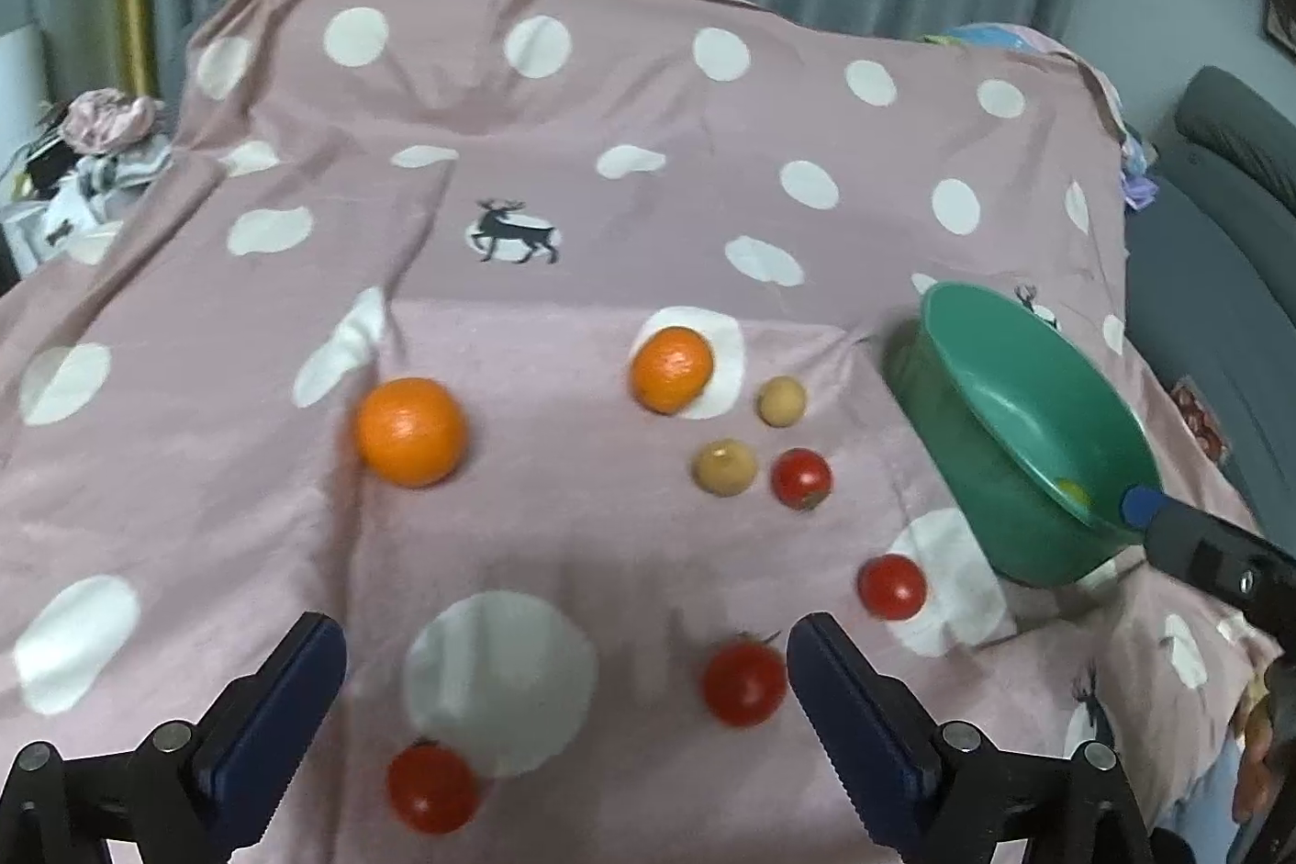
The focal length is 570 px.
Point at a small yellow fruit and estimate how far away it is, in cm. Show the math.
Pixel: (723, 465)
Endpoints: (697, 453), (753, 481)
Size in pixels = √((753 − 697)² + (481 − 453)²) = 63 px
True size ≈ 2.9 cm
Distance from the camera = focal length × true size ÷ size in pixels = 570 × 2.9 ÷ 63 = 26.2 cm
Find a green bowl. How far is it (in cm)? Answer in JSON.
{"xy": [1034, 444], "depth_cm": 30.9}
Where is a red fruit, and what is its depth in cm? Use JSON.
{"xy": [433, 788], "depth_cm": 13.9}
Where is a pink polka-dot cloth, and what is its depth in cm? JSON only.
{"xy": [469, 179], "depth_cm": 44.9}
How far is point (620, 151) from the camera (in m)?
0.51
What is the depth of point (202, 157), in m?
0.41
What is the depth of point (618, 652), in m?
0.20
